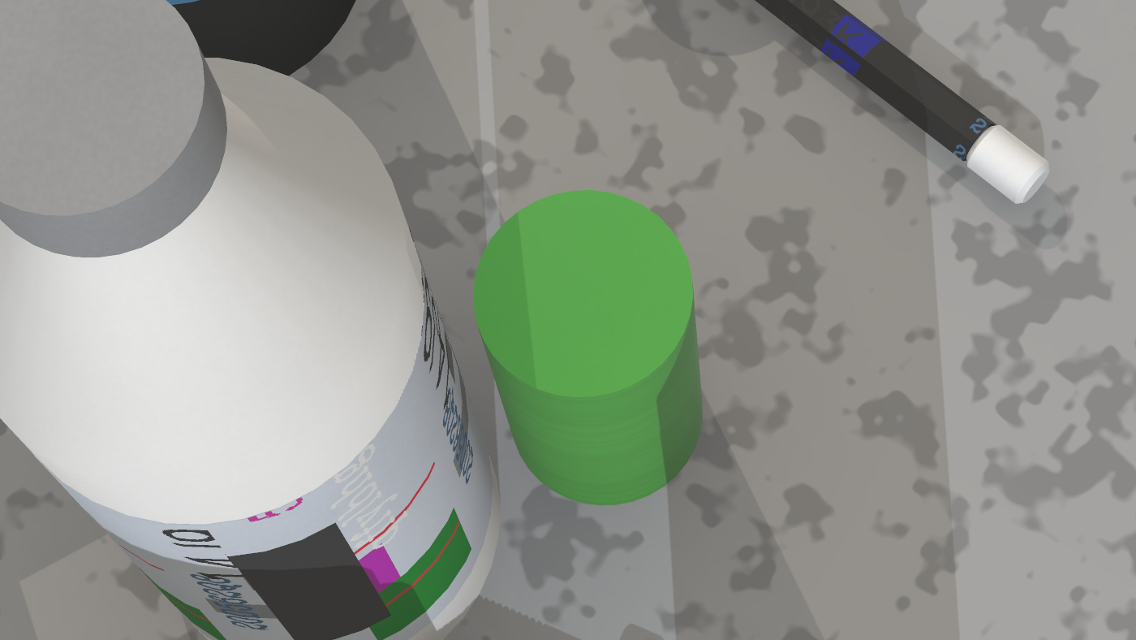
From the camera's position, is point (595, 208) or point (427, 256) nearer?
point (595, 208)

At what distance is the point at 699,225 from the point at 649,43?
0.04 m

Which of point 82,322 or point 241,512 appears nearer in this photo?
point 82,322

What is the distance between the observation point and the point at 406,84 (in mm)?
491

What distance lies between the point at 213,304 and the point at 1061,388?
0.20 meters

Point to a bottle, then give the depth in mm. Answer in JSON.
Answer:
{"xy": [230, 335], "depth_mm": 319}

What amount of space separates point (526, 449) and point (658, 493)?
2.7 cm

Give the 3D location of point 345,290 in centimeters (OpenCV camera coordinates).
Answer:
(-2.8, -0.4, 33.0)

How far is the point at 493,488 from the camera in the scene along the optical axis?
17.76 inches

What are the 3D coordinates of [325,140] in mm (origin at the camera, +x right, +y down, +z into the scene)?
(-31, -23, 335)

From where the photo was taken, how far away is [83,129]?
0.29 metres

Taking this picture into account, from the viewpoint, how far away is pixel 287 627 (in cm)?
40.9

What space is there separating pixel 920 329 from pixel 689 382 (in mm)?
59

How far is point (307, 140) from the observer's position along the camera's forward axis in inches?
13.00

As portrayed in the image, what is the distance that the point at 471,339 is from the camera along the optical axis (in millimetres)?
473

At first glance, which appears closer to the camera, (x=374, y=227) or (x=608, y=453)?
(x=374, y=227)

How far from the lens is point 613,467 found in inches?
17.26

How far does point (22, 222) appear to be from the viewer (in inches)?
11.52
